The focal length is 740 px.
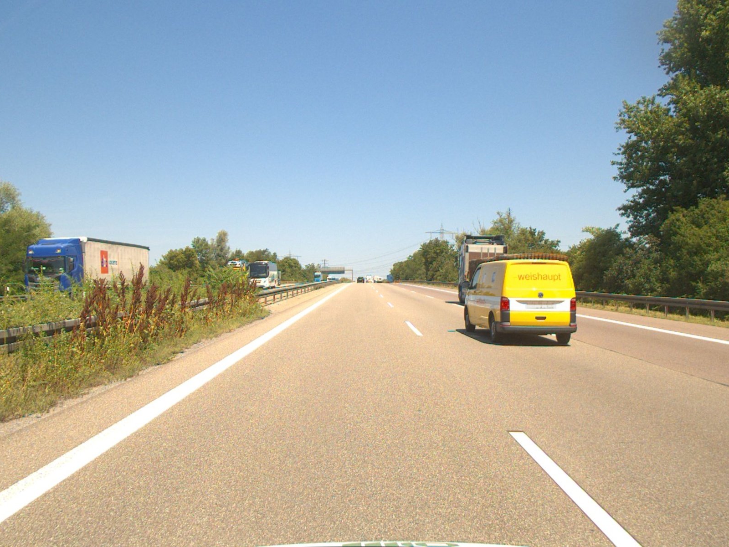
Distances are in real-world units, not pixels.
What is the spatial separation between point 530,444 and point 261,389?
4.14 meters

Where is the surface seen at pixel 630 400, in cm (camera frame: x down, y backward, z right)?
(154, -936, 338)

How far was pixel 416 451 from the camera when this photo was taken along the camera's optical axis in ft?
21.1

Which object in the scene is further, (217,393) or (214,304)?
(214,304)

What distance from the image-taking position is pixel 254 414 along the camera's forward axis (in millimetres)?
8033

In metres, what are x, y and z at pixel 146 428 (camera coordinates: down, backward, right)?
(1.47, -7.33, -2.17)

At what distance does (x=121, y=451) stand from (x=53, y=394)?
355 centimetres

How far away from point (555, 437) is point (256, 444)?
2.85 m

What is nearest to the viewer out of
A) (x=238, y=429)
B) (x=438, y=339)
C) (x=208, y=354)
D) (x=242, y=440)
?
(x=242, y=440)

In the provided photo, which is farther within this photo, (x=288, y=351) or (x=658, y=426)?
(x=288, y=351)

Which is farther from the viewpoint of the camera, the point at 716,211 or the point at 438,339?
the point at 716,211

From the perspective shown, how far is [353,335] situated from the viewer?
62.3ft

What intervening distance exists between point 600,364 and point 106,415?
29.0 feet

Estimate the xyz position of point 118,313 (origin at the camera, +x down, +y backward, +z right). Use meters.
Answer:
(0.66, -12.62, -4.23)

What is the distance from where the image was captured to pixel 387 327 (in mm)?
21339

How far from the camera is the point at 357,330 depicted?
20.2m

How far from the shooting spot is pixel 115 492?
16.6 ft

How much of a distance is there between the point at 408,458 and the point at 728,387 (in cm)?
652

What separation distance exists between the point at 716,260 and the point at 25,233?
47.0m

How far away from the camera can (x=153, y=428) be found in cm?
738

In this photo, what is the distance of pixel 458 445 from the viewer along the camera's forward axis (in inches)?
262

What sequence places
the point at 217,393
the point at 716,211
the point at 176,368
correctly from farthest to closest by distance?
the point at 716,211 → the point at 176,368 → the point at 217,393

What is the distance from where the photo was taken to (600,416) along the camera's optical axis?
8247mm
